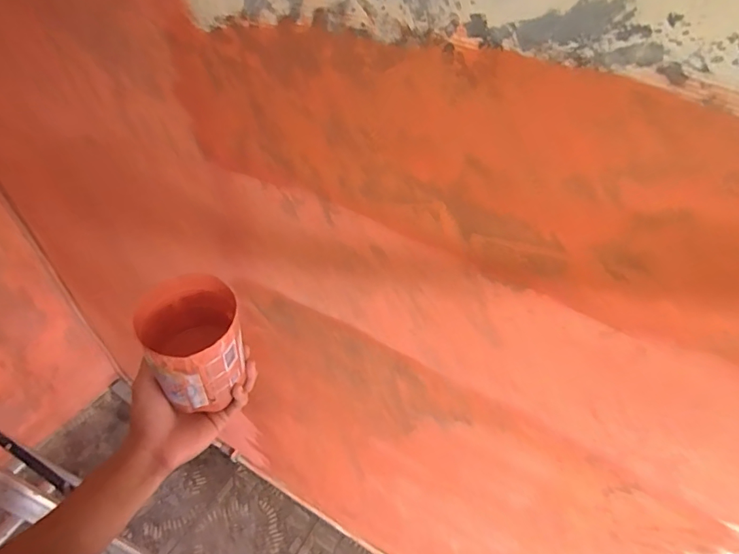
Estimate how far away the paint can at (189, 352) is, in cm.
42.0
